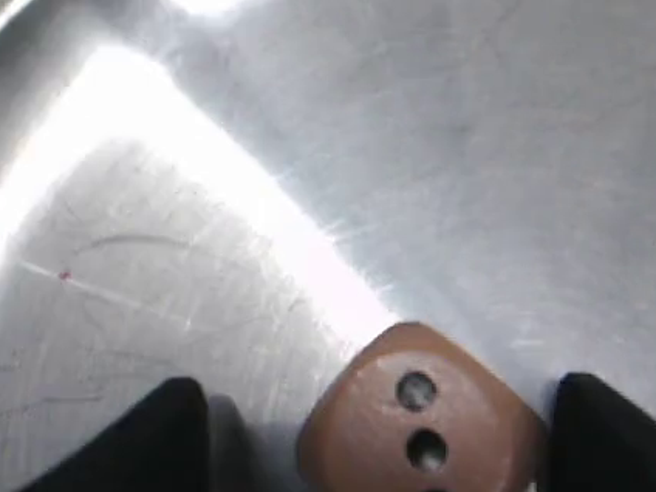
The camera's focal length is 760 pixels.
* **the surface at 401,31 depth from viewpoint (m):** 0.150
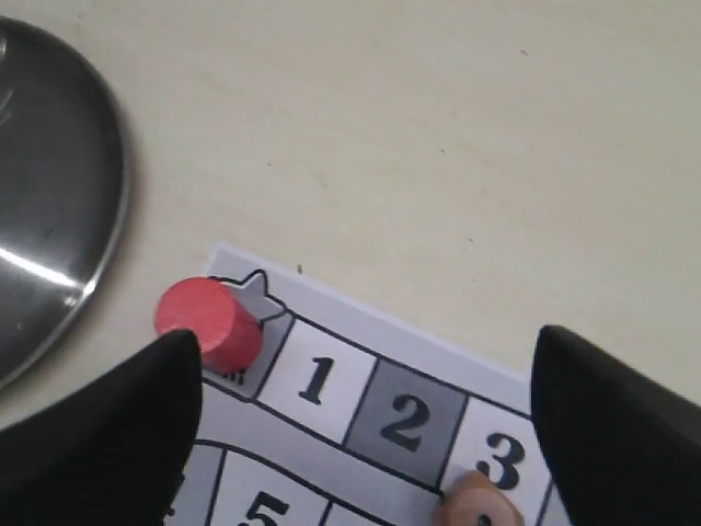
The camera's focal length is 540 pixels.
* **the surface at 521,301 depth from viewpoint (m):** 0.278
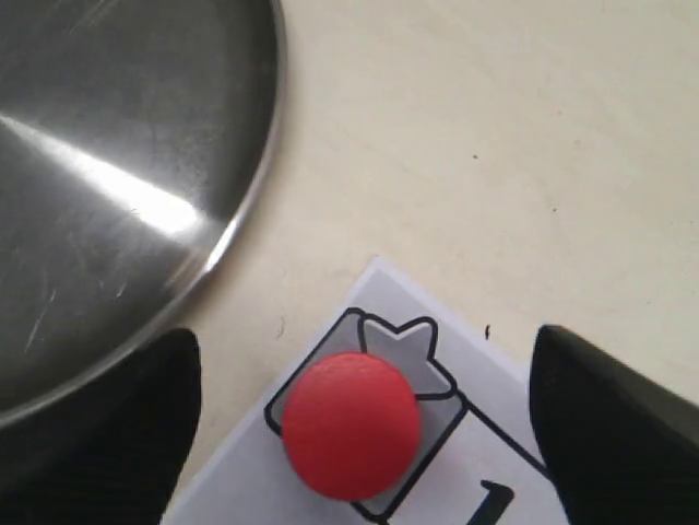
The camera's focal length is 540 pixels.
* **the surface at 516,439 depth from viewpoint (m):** 0.178
